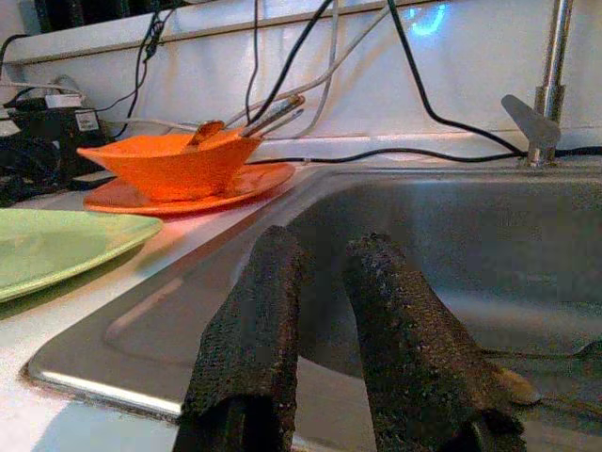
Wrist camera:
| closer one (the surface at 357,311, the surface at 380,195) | the surface at 357,311 |
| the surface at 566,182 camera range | 0.40 m |
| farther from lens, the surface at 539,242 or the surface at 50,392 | the surface at 539,242 |
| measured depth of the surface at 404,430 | 0.06 m |
